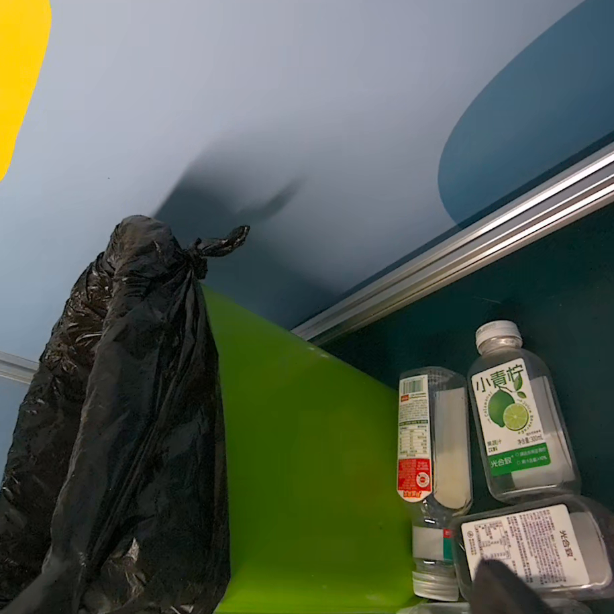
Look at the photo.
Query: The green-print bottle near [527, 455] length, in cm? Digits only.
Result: 15.7
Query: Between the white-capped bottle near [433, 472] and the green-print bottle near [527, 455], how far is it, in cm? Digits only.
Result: 8.2
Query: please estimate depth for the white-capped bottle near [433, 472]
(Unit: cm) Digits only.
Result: 43.1
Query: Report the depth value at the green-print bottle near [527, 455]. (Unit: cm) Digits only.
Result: 38.5
